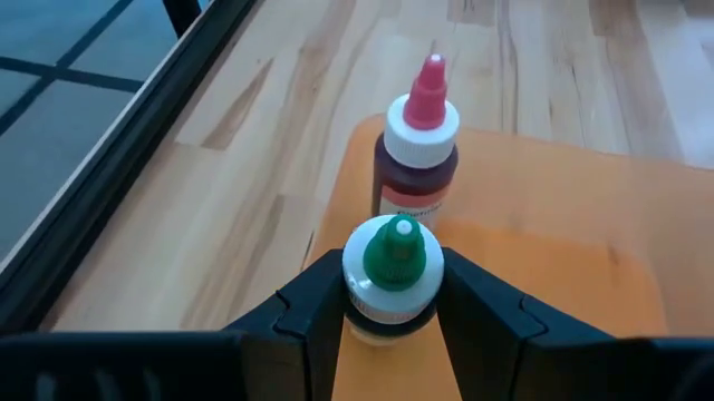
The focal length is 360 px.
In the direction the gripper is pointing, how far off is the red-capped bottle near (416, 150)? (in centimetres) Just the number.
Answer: 3.5
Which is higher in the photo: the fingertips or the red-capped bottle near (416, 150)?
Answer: the red-capped bottle near (416, 150)
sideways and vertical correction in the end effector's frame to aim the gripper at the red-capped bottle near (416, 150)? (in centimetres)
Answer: right 1.1 / up 2.9
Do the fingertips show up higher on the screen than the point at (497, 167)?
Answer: no
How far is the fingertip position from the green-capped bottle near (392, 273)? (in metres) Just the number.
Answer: 0.024
